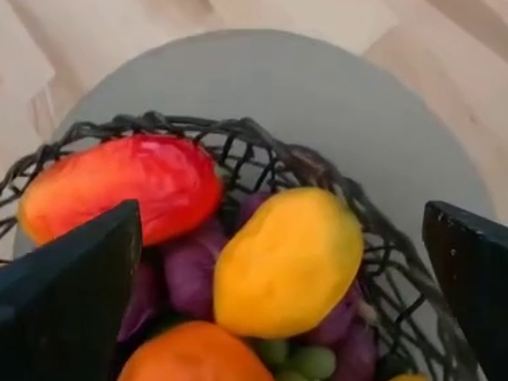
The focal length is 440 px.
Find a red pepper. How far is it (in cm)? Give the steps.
Position in the image: (123, 188)
Edges: (24, 190), (220, 190)
Size in pixels = 220 − 24 = 196 px
Physical size ≈ 10.1 cm
Depth = focal length × physical size / size in pixels = 440 × 10.1 / 196 = 22.7 cm
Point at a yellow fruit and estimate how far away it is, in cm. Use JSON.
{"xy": [284, 260], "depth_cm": 18.5}
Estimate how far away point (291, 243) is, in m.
0.19
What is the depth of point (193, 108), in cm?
34.1
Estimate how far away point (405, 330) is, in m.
0.24
